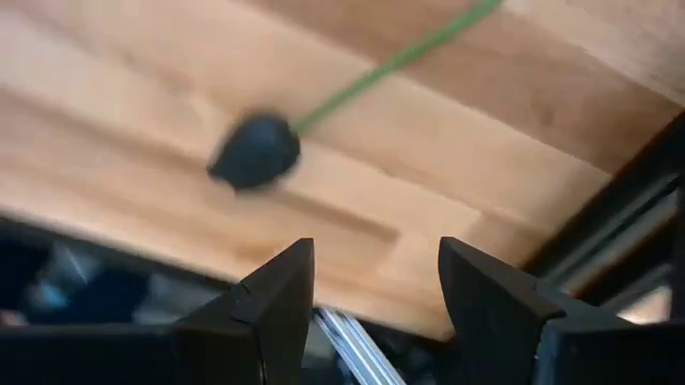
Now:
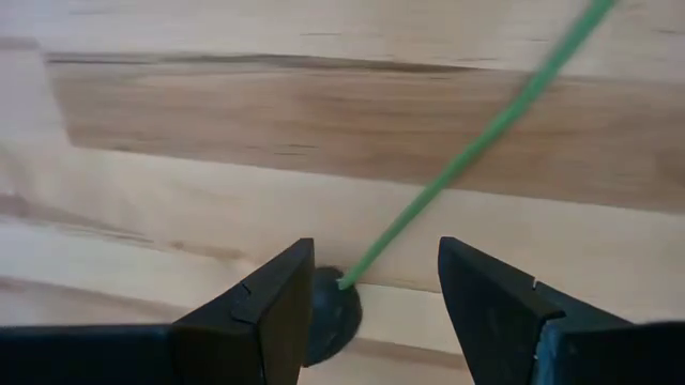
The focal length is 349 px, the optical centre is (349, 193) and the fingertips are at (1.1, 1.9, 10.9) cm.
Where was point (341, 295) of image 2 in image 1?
[289, 138]
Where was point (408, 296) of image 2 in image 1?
[339, 160]
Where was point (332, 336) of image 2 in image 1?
[276, 169]
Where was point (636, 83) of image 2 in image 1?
[543, 30]
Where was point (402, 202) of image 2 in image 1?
[355, 72]
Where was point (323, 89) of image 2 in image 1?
out of view
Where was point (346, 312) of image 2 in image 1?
[291, 152]
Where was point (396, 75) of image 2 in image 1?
out of view
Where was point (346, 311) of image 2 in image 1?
[291, 151]
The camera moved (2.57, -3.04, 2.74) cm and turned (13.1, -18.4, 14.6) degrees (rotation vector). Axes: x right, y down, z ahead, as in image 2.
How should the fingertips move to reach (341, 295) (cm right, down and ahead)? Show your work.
Match in image 1: (289, 138)
Lens distortion: small
Without the rotation = (289, 138) rotated by (-13.1, 18.4, -14.6) degrees = (400, 221)
Parallax in y = 221 - 295 = -74 px
Pixels from centre = 221 - 193 = 28 px
Depth = (focal length * move down - pixels from centre * move ahead) / parallax = (349 * (-3.04) - 28 * 2.74) / (-74) = (-1060.96 - 76.72) / (-74) = -1137.68 / (-74) = 15.4 cm
Right of the camera = (x - centre x) * depth / focal length = (341 - 349) * 15.4 / 349 = -0.4 cm
Down from the camera = (y - centre y) * depth / focal length = (295 - 193) * 15.4 / 349 = 4.5 cm
From the fingertips = (right, down, depth) - fingertips = (-0.4, 4.5, 15.4) - (1.1, 1.9, 10.9) = (-1.5, 2.6, 4.5) cm
If I closed now, would that point be between the fingertips? no
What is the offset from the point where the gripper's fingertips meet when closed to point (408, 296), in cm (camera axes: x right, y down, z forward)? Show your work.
Match in image 1: (339, 160)
Lens distortion: small
Without the rotation = (339, 160) rotated by (-13.1, 18.4, -14.6) degrees = (456, 229)
Parallax in y = 229 - 296 = -67 px
Pixels from centre = 229 - 193 = 36 px
Depth = (focal length * move down - pixels from centre * move ahead) / parallax = (349 * (-3.04) - 36 * 2.74) / (-67) = (-1060.96 - 98.64) / (-67) = -1159.6 / (-67) = 17.3 cm
Right of the camera = (x - centre x) * depth / focal length = (408 - 349) * 17.3 / 349 = 2.9 cm
Down from the camera = (y - centre y) * depth / focal length = (296 - 193) * 17.3 / 349 = 5.1 cm
From the fingertips = (right, down, depth) - fingertips = (2.9, 5.1, 17.3) - (1.1, 1.9, 10.9) = (1.8, 3.2, 6.4) cm
If I closed now, would that point be between the fingertips? no
